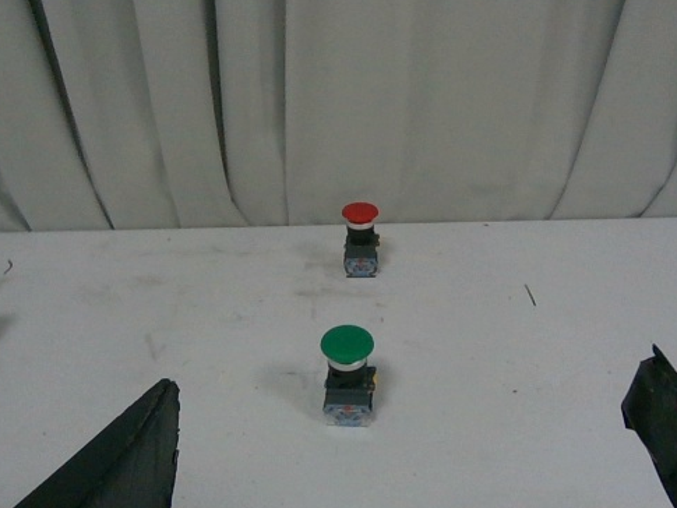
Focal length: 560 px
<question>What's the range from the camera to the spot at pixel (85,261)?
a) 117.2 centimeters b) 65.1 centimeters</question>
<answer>b) 65.1 centimeters</answer>
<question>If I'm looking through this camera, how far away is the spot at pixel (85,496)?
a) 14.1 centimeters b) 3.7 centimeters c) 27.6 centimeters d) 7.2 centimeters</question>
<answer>d) 7.2 centimeters</answer>
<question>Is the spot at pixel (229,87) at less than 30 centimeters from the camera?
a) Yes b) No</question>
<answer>b) No</answer>
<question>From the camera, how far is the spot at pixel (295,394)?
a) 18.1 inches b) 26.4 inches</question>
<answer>a) 18.1 inches</answer>
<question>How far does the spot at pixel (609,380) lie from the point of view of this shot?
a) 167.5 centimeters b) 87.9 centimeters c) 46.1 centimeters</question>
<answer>c) 46.1 centimeters</answer>
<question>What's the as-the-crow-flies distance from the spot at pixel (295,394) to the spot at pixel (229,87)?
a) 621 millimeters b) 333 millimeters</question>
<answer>b) 333 millimeters</answer>
